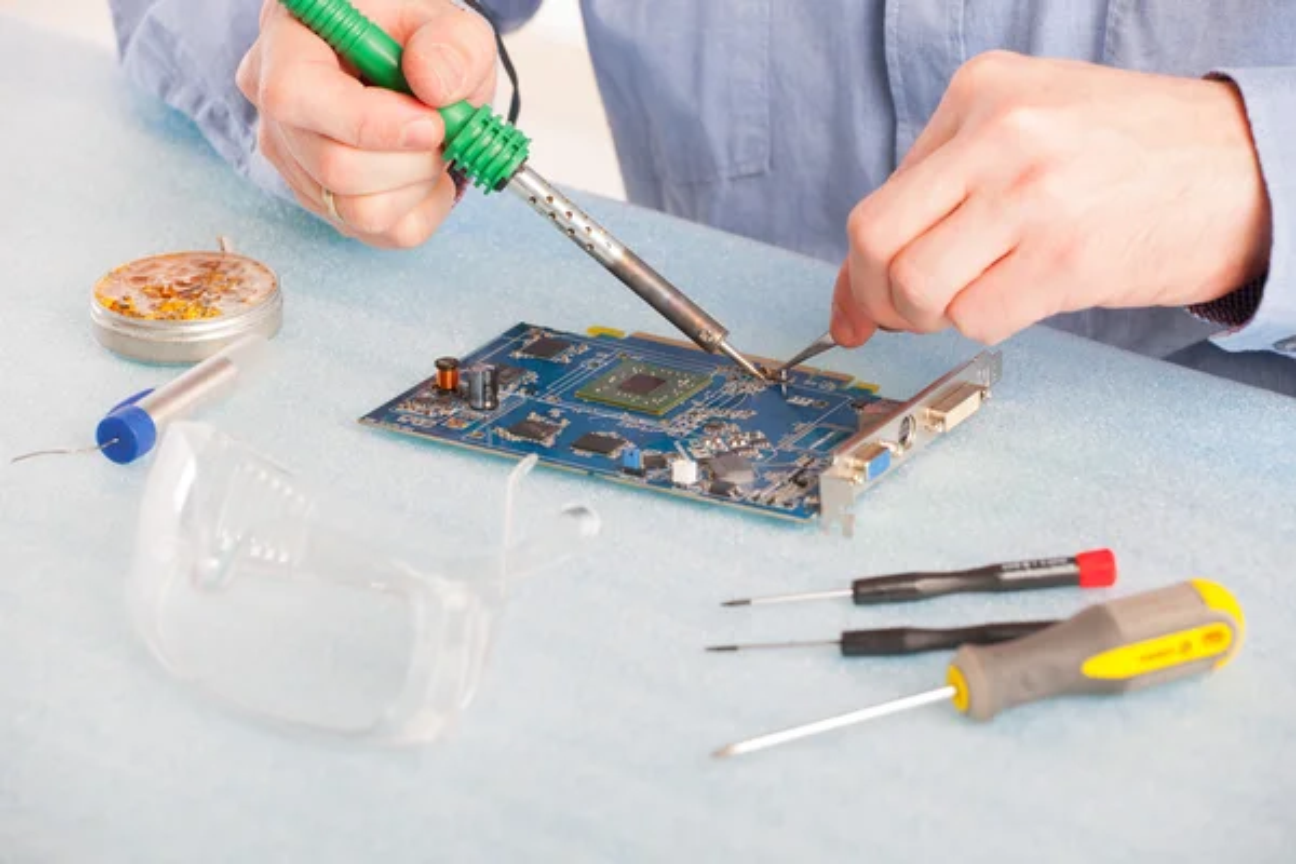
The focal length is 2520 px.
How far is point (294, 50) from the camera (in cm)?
90.4
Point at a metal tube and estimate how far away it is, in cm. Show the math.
Pixel: (621, 260)
Edges: (515, 176), (731, 355)
Span in the image = sqrt((731 - 515)^2 + (355 - 176)^2) = 281 px
True span ≈ 10.3 cm
Distance from the camera = focal length * true span / span in the image = 2520 * 10.3 / 281 = 92.4 cm
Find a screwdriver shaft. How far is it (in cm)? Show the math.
Pixel: (834, 722)
Edges: (713, 754), (955, 692)
Span in the image = sqrt((955 - 713)^2 + (754 - 692)^2) = 250 px
True span ≈ 7.1 cm
Distance from the camera = focal length * true span / span in the image = 2520 * 7.1 / 250 = 71.6 cm
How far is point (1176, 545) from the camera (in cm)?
81.0
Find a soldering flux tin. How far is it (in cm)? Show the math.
Pixel: (184, 305)
Edges: (91, 316), (279, 292)
Span in the image = sqrt((279 - 91)^2 + (316 - 292)^2) = 190 px
True span ≈ 7.1 cm
Distance from the camera = focal length * true span / span in the image = 2520 * 7.1 / 190 = 94.2 cm
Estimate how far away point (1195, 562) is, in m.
0.80
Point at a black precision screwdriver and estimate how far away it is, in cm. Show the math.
Pixel: (966, 579)
Edges: (729, 605), (1113, 567)
Span in the image = sqrt((1113 - 729)^2 + (605 - 567)^2) = 386 px
True span ≈ 11.9 cm
Distance from the camera = focal length * true span / span in the image = 2520 * 11.9 / 386 = 77.7 cm
